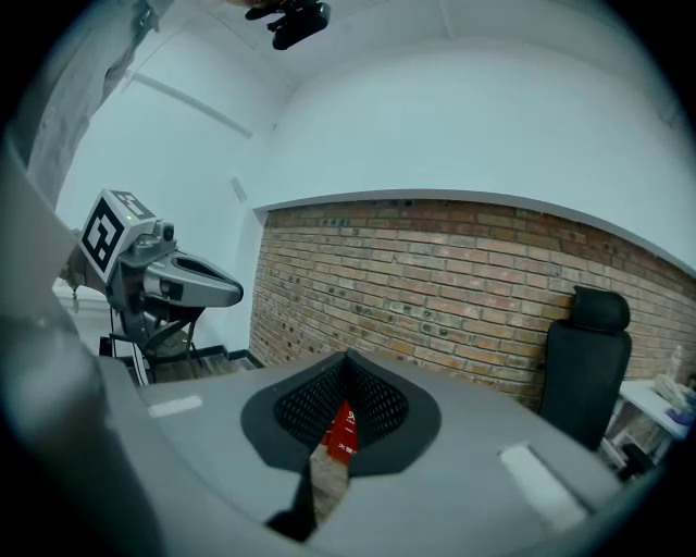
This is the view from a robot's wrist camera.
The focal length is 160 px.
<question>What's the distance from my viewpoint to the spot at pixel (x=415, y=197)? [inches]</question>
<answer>26.9 inches.</answer>
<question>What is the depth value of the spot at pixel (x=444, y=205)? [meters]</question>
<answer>0.672 meters.</answer>
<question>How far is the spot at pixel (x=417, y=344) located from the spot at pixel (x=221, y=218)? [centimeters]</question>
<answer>165.7 centimeters.</answer>
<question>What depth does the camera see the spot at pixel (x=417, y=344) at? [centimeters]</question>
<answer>69.1 centimeters.</answer>
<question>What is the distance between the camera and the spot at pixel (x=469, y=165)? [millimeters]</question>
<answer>494 millimeters.</answer>
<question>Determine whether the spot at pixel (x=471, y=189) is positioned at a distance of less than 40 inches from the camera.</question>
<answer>Yes.</answer>
